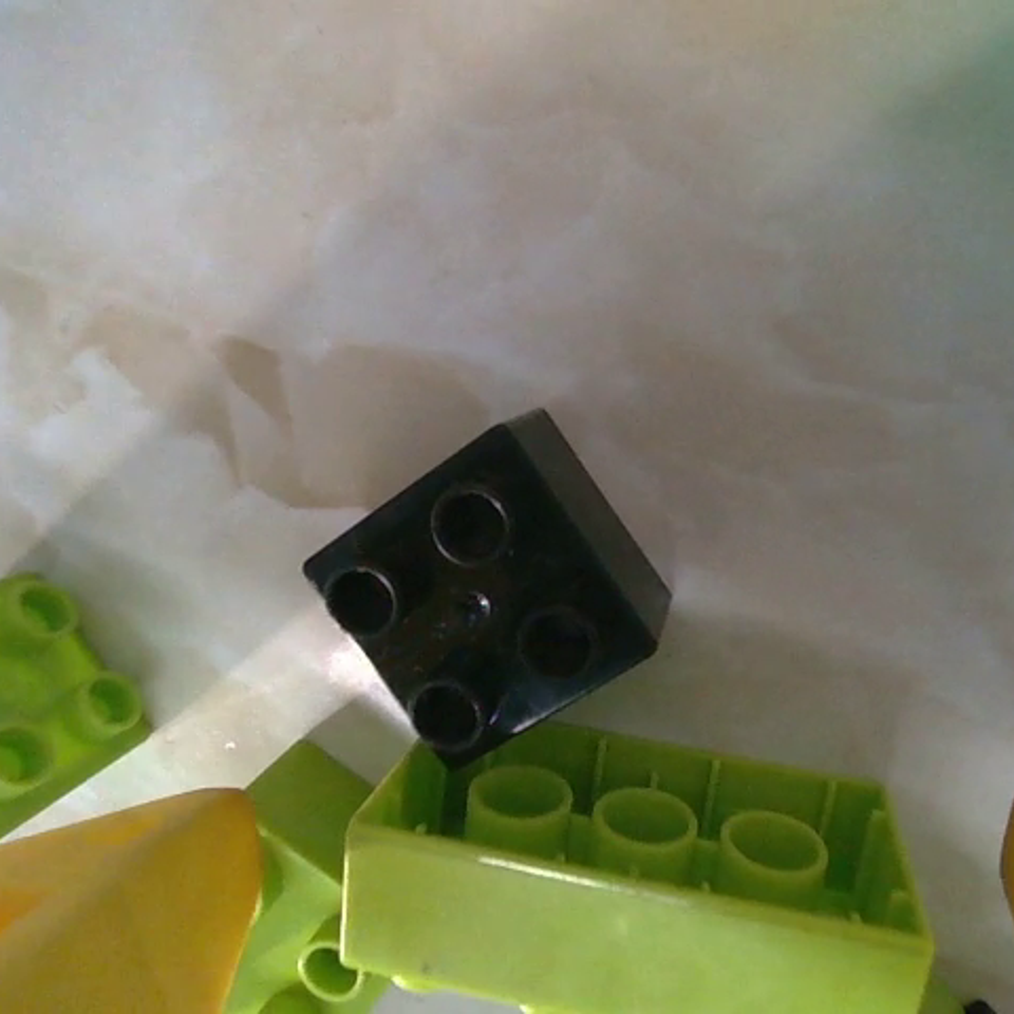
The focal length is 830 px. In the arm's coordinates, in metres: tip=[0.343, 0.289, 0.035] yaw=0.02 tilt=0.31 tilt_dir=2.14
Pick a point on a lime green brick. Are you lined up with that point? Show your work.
Lime green brick: pixel (43, 717)
Where the gripper would land: (637, 816)
Offset right in the image ≈ -0.084 m
Offset up in the image ≈ 0.005 m
Image right, in the arm's axes = (cos(yaw), sin(yaw)) = (cos(0.02), sin(0.02)) = (1.000, 0.020)
Image up, in the arm's axes = (-sin(yaw), cos(yaw)) = (-0.020, 1.000)
Move = offset right · image right + offset up · image up = -0.084 · (1.000, 0.020) + 0.005 · (-0.020, 1.000) = (-0.084, 0.003) m
Goal = tip + move = (0.343, 0.289) + (-0.084, 0.003) = (0.259, 0.292) m
Length of the move = √((-0.084)² + 0.003²) = 0.084 m
Lined up (within 0.02 m)? 0.084 ≥ 0.02, so no
